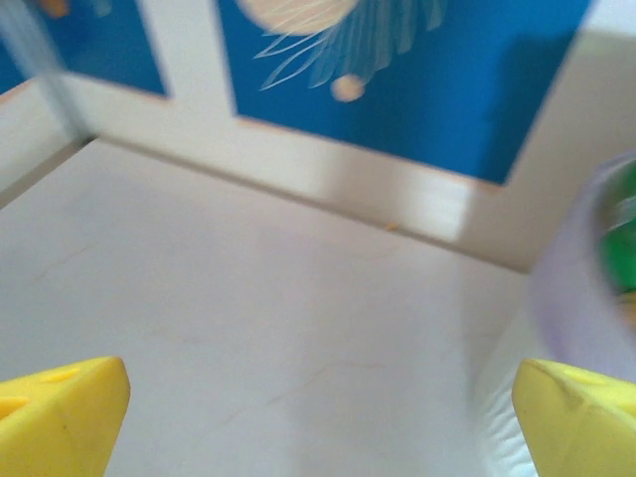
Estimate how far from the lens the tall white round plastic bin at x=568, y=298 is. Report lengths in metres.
Somewhere near 0.230 m.

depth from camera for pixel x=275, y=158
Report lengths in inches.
Approximately 25.6 in.

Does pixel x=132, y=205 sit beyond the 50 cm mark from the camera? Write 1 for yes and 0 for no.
1

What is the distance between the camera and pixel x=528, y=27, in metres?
Looks like 0.374 m.

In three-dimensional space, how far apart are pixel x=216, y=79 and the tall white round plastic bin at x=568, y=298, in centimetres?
I get 54.1 cm.

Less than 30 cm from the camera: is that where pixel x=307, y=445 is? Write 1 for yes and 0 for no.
0

